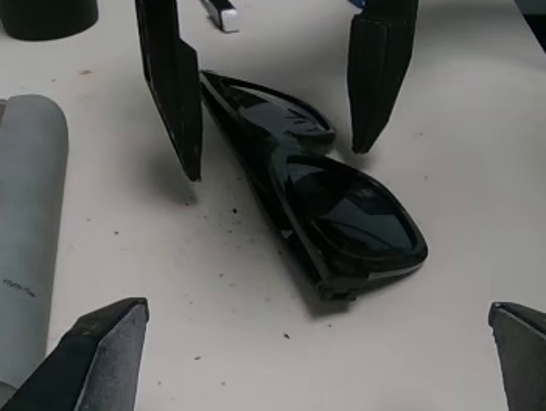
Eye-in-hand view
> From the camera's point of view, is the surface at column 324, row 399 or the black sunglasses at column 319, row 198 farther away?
black sunglasses at column 319, row 198
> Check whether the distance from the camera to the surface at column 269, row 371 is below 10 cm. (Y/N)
N.
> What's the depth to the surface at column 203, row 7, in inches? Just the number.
15.9
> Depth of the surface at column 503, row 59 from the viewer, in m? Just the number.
0.326
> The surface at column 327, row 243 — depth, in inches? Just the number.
7.5
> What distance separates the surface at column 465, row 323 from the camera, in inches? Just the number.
7.3
